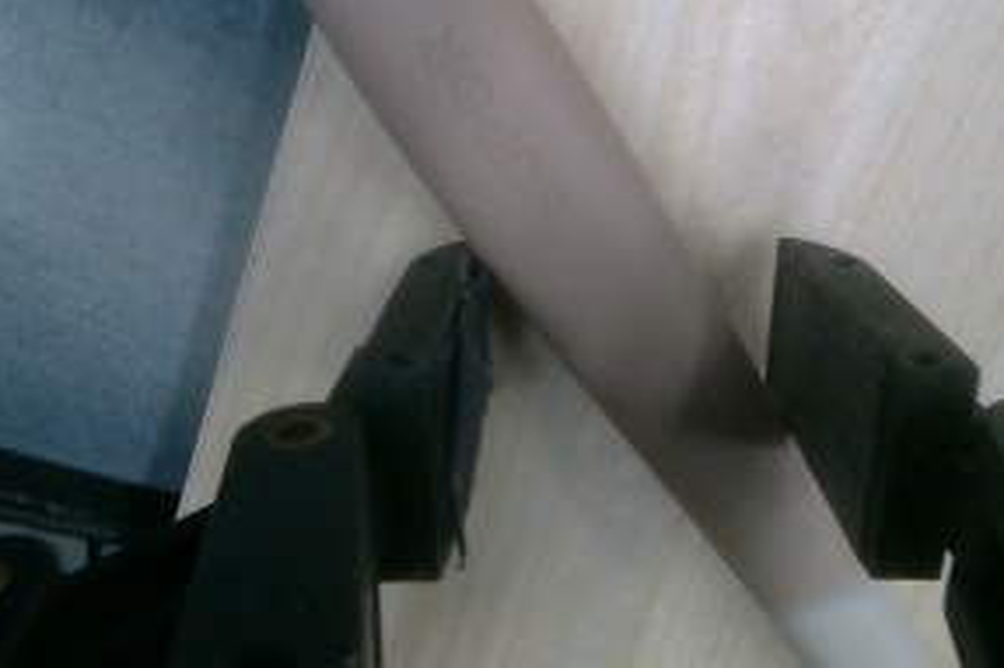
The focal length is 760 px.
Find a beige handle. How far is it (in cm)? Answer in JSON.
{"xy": [446, 47], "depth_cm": 8.8}
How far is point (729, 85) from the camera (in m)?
0.10
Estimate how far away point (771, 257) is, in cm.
11.0
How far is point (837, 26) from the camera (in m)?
0.10
